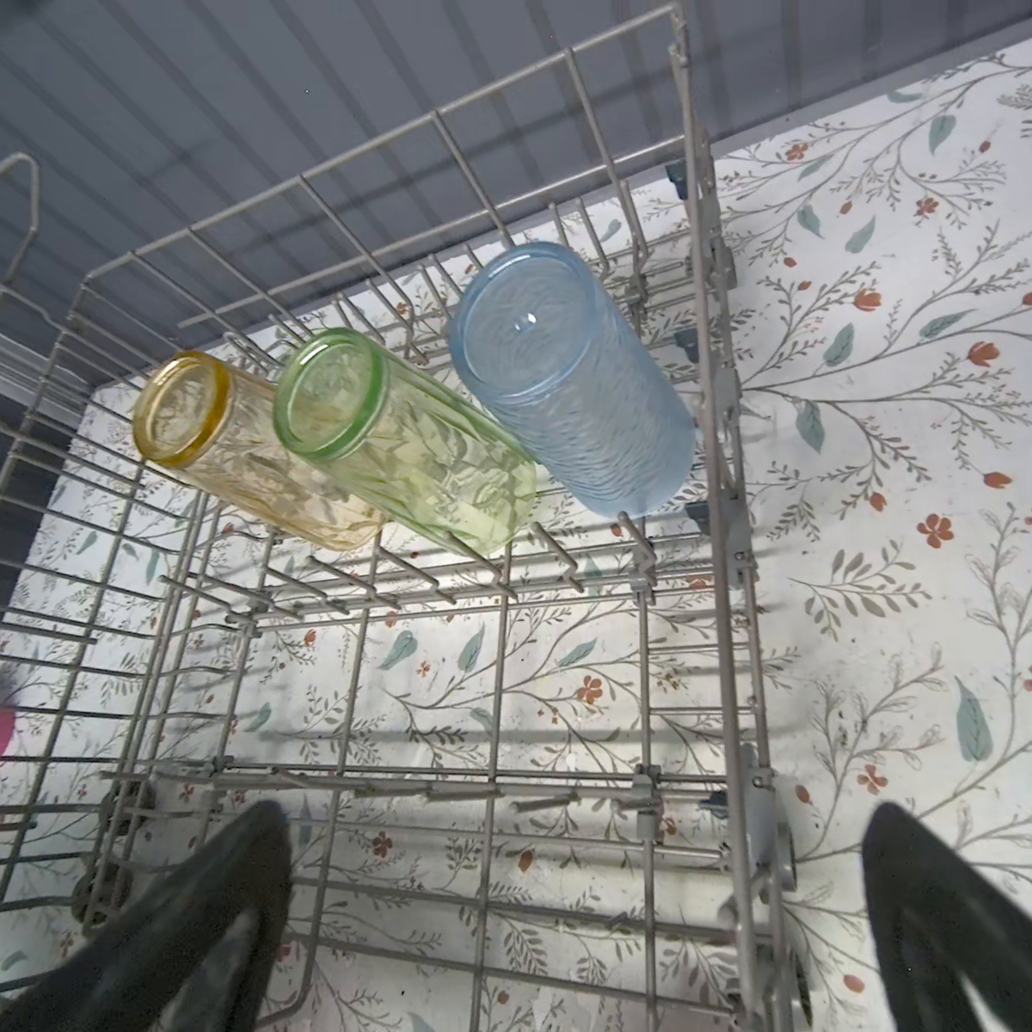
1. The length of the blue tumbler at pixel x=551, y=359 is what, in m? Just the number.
0.148
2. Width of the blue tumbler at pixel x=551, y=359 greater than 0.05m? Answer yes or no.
yes
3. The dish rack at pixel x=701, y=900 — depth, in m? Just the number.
0.286
